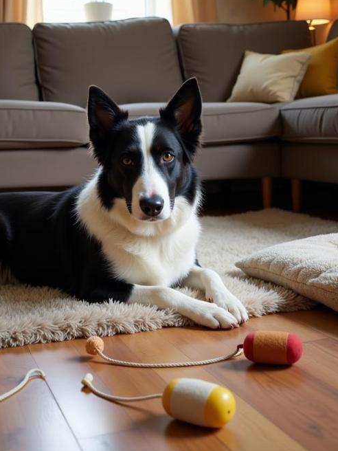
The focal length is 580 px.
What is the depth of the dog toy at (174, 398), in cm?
106.4
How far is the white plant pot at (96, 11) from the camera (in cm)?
518.0
